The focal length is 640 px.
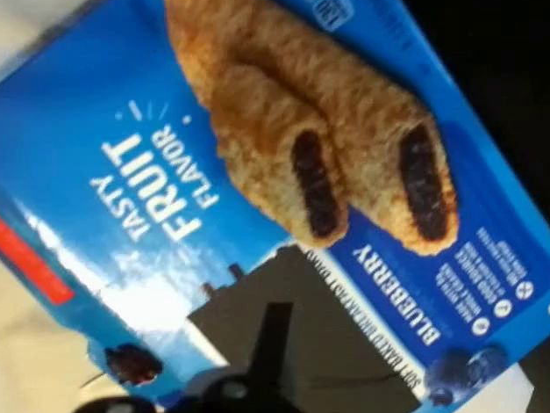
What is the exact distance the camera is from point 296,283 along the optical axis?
0.230m

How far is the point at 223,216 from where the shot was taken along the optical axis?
0.223m

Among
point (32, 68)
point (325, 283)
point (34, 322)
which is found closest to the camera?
point (32, 68)

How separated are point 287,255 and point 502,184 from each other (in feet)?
0.277

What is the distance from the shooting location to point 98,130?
0.214 meters

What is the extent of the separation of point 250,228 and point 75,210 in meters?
0.056

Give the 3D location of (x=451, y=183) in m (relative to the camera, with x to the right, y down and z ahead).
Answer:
(0.064, -0.009, 0.230)

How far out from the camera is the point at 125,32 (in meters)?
0.209

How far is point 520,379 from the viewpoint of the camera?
0.978 ft

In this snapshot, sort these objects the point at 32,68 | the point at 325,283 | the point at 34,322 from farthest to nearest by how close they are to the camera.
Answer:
the point at 34,322, the point at 325,283, the point at 32,68

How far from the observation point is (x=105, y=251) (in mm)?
222

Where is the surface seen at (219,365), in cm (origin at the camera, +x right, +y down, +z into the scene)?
(-2.0, 5.8, 23.4)

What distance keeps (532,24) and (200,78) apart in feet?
0.503

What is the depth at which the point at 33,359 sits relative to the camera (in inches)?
10.91

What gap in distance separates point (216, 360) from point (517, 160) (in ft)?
0.545

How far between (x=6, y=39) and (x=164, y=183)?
8.6cm

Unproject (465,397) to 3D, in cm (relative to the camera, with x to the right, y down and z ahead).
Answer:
(7.7, 7.8, 25.1)

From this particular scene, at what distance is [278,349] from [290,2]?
124 millimetres

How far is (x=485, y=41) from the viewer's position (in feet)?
0.904

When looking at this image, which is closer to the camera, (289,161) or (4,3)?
(289,161)

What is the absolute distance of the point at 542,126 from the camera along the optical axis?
289 millimetres

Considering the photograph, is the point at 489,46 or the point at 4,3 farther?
the point at 489,46
